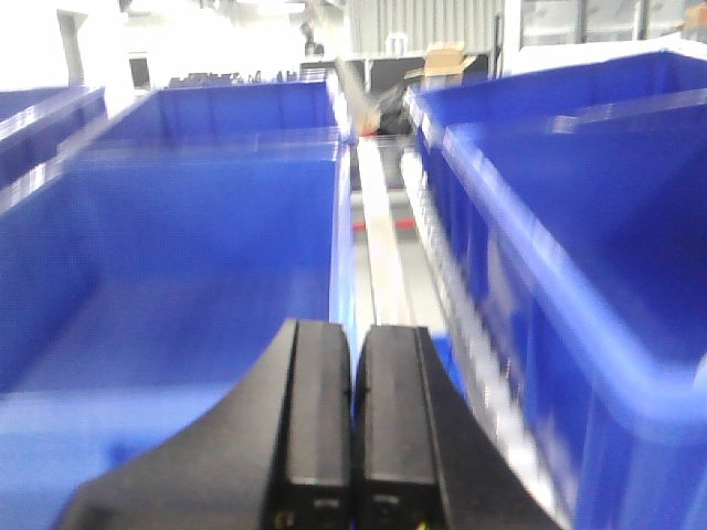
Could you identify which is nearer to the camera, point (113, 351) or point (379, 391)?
point (379, 391)

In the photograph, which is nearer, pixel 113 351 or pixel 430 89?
pixel 113 351

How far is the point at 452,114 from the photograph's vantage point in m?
0.965

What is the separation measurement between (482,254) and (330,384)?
49.2 centimetres

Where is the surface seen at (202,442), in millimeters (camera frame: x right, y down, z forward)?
(-19, 28, 76)

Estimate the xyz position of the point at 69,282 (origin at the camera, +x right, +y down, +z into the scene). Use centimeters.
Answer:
(-28.9, 4.5, 58.7)

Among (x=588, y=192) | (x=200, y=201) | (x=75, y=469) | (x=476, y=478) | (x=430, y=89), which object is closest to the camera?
(x=476, y=478)

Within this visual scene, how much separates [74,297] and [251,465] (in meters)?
0.597

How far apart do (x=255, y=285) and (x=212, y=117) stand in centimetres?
48.8

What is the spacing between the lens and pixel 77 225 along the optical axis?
1.985 ft

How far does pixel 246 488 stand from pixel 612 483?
0.288m

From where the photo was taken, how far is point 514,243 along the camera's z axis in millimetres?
382

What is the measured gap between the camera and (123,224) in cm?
62.8

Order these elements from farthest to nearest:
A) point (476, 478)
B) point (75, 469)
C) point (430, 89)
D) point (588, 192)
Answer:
point (430, 89), point (588, 192), point (75, 469), point (476, 478)

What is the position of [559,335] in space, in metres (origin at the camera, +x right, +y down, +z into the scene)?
(0.137, 0.059, 0.339)

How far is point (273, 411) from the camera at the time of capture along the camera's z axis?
8.5cm

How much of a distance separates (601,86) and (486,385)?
0.670 meters

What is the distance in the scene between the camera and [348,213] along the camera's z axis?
495 millimetres

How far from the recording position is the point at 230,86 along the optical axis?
101.9 cm

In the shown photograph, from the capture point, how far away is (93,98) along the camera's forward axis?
97.4 cm

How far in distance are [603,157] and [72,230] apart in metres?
0.613

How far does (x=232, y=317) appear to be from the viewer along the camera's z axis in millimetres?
586
